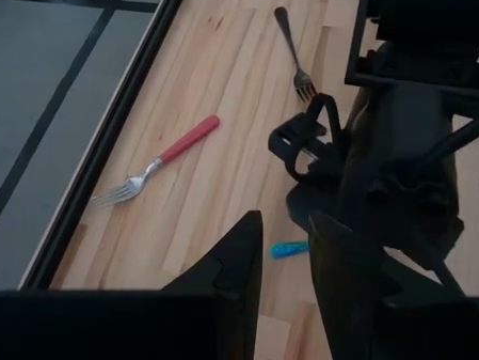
Depth-wise, along the approach, the red handle lies in front of the fingers by 14.6 inches.
The dark metal fork lies ahead of the gripper tips, along the gripper axis, by 15.8 inches.
